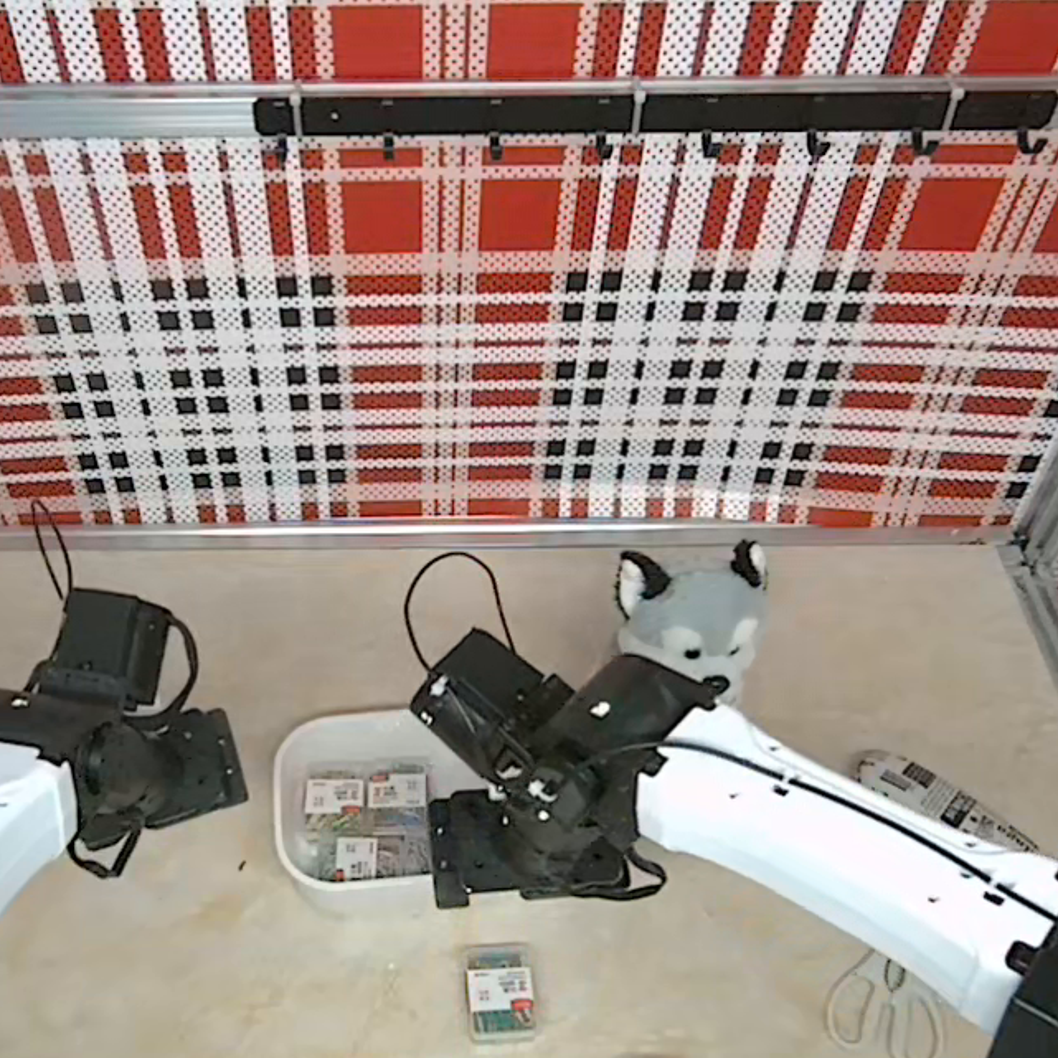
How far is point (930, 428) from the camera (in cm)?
119.3
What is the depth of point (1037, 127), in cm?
91.5
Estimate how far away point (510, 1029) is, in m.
0.893
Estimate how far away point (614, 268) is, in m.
1.067
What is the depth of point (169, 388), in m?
1.160
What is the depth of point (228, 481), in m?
1.267
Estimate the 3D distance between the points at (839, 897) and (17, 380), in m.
0.907
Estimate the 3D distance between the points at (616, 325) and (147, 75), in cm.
45.6
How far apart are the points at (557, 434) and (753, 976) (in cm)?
56.3
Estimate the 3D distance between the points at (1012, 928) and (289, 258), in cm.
80.5
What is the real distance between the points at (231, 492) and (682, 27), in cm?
61.8
